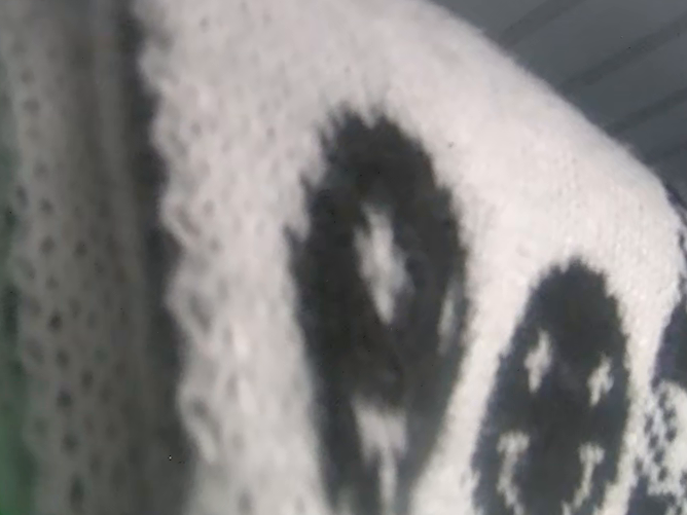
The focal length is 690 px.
> How far from the camera would you say pixel (431, 143) is?
Around 0.111 m.
> Between pixel (570, 343) and pixel (368, 196), which is at greater depth?
Pixel (570, 343).
> Please determine how far apart pixel (311, 27) and pixel (651, 219) are.
Around 0.122 m.
> Estimate depth: pixel (467, 418).
Around 0.133 m.
